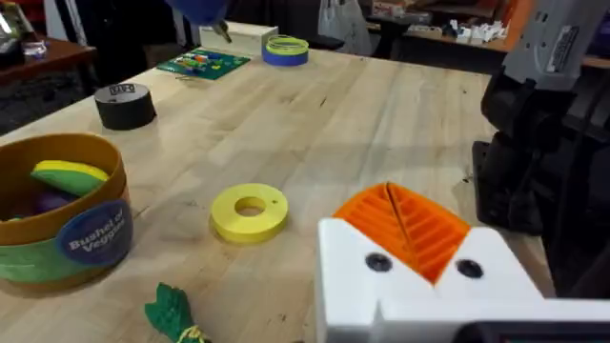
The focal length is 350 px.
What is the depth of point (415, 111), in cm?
67.0
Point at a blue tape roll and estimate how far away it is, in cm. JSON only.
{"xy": [276, 60], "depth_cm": 85.9}
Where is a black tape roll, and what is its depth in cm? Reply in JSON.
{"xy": [124, 100], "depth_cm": 56.0}
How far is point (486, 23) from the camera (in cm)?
173.1
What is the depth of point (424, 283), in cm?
10.5
